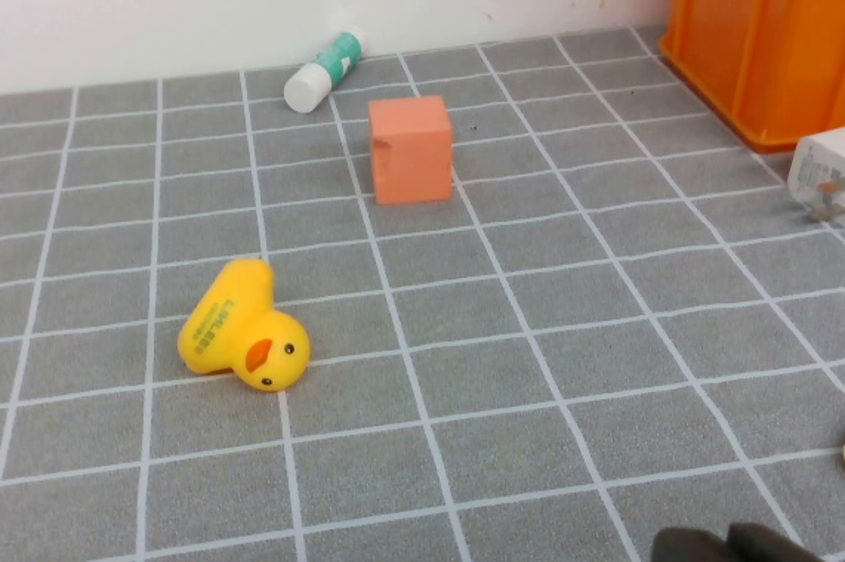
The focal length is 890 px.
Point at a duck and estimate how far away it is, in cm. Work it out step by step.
Pixel: (234, 332)
Endpoints: (201, 298), (306, 368)
Span in pixels = √((306 − 201)² + (368 − 298)²) = 126 px
Physical span ≈ 4.5 cm
Depth = focal length × physical span ÷ span in pixels = 890 × 4.5 ÷ 126 = 31.8 cm
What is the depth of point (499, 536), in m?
0.279
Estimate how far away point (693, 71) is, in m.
0.501
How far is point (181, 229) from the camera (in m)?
0.426
